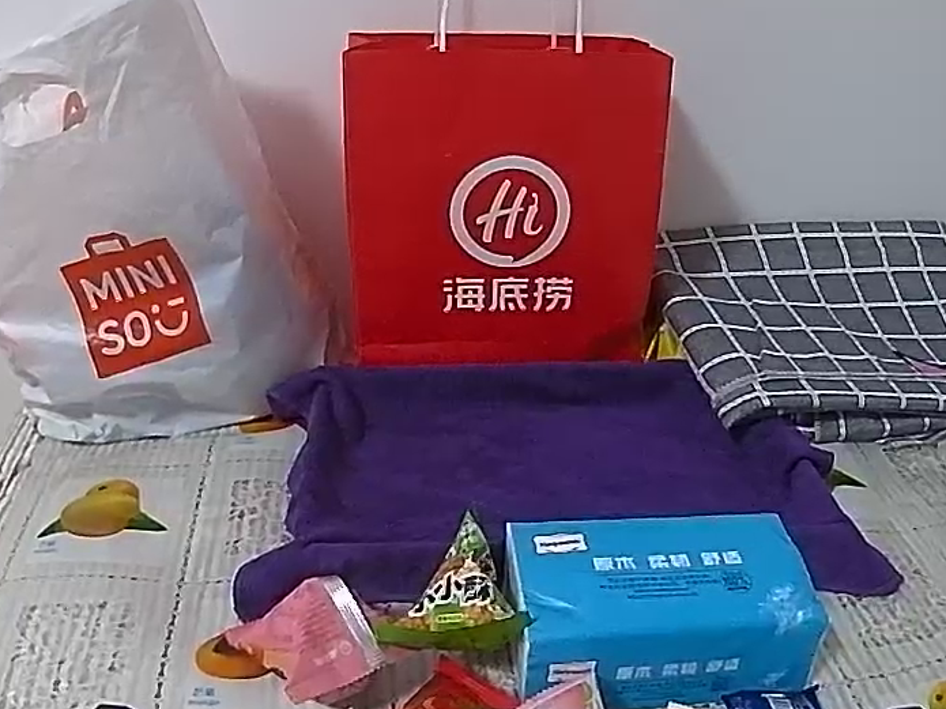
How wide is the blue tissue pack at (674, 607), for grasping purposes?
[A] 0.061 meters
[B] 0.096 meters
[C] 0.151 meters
B
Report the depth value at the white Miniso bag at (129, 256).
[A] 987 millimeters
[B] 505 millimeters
B
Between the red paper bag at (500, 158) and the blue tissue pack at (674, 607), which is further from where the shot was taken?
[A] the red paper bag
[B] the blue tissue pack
A
